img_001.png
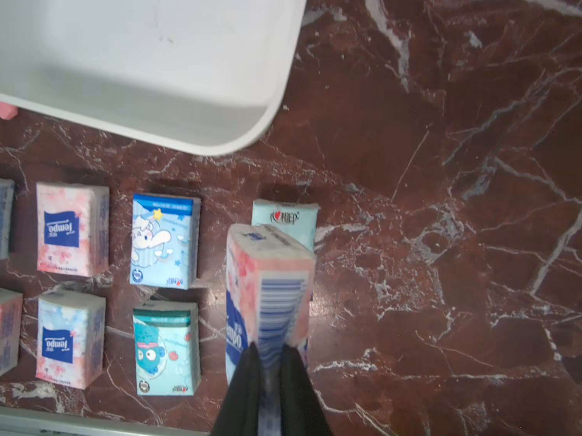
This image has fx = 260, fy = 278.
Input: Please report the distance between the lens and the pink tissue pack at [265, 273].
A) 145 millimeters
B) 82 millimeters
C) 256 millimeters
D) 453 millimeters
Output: B) 82 millimeters
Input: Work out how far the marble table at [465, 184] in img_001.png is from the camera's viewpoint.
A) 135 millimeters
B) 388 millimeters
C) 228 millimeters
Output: C) 228 millimeters
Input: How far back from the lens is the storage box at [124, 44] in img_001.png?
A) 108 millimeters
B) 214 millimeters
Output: B) 214 millimeters
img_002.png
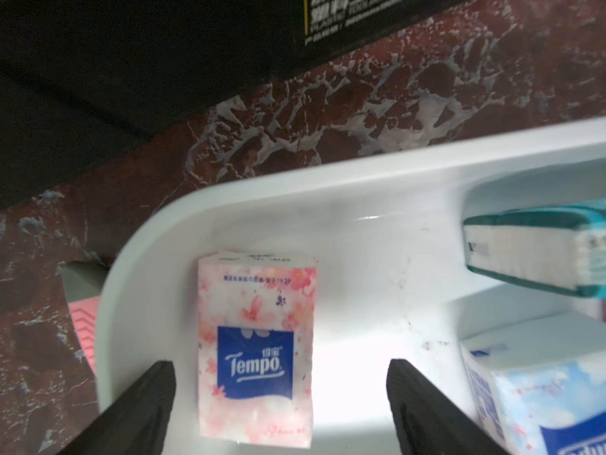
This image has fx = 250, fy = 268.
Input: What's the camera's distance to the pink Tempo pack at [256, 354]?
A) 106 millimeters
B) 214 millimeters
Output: A) 106 millimeters
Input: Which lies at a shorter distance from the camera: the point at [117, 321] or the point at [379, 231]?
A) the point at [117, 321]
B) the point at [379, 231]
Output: A) the point at [117, 321]
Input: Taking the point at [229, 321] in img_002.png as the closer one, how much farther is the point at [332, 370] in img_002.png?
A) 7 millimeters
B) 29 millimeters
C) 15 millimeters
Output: B) 29 millimeters
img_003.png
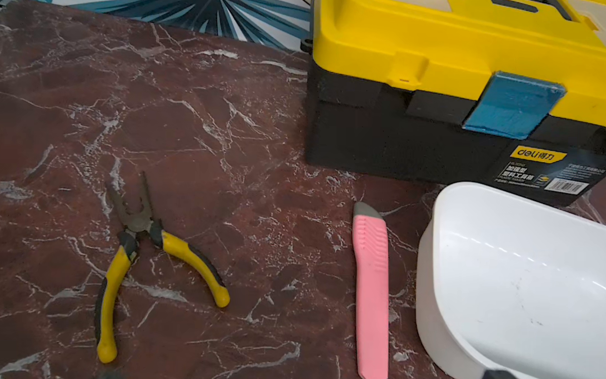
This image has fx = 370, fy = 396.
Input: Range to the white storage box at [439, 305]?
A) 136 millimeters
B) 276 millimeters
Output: B) 276 millimeters
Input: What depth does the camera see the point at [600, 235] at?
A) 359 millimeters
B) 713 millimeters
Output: A) 359 millimeters
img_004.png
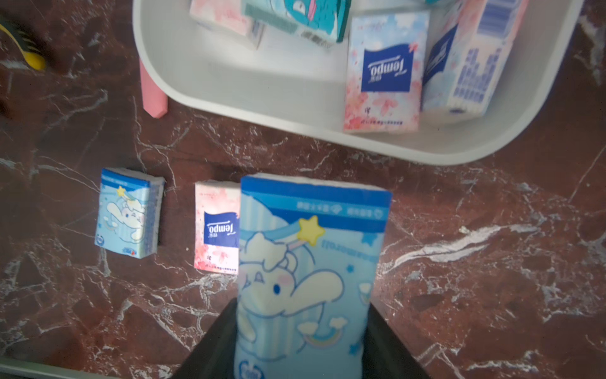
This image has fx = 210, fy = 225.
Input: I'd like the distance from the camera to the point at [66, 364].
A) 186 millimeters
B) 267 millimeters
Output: B) 267 millimeters
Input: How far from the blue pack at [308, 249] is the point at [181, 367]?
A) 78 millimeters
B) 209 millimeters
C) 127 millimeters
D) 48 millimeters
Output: D) 48 millimeters
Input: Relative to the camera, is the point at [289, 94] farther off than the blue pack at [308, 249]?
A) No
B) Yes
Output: B) Yes
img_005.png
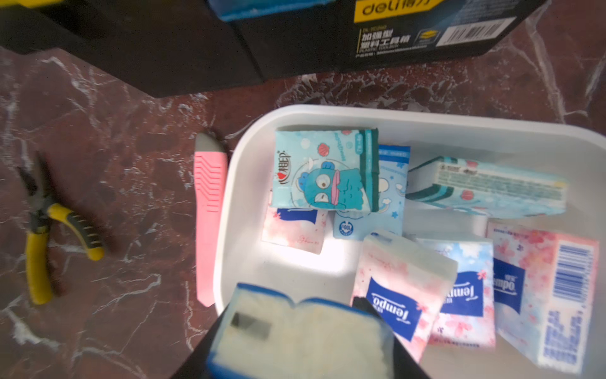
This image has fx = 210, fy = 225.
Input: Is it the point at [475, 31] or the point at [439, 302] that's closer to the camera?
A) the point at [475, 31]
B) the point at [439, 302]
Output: B) the point at [439, 302]
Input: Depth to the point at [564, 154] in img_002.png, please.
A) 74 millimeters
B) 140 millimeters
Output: A) 74 millimeters
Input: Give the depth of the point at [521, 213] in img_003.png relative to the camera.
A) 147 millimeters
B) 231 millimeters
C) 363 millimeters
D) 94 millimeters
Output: C) 363 millimeters
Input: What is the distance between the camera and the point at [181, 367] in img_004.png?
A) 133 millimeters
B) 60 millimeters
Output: B) 60 millimeters
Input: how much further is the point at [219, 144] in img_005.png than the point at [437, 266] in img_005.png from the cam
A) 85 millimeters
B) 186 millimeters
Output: A) 85 millimeters
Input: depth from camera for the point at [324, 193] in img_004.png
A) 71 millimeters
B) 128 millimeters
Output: A) 71 millimeters
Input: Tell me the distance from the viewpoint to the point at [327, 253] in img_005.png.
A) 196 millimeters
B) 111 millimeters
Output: A) 196 millimeters
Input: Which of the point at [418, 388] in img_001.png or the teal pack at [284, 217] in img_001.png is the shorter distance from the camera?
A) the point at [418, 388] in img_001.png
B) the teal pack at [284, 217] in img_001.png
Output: B) the teal pack at [284, 217] in img_001.png
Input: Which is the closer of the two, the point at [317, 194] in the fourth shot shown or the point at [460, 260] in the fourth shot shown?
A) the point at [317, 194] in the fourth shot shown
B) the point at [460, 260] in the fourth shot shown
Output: A) the point at [317, 194] in the fourth shot shown
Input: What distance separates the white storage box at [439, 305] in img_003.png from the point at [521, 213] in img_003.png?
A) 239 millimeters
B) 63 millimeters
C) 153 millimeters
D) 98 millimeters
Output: C) 153 millimeters
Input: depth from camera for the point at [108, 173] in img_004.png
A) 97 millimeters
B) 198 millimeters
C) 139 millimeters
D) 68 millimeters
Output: B) 198 millimeters
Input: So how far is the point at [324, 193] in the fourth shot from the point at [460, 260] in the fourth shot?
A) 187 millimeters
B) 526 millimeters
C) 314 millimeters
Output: A) 187 millimeters
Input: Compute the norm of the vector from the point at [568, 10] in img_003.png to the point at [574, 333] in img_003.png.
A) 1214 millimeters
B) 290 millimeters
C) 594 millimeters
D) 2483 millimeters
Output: B) 290 millimeters
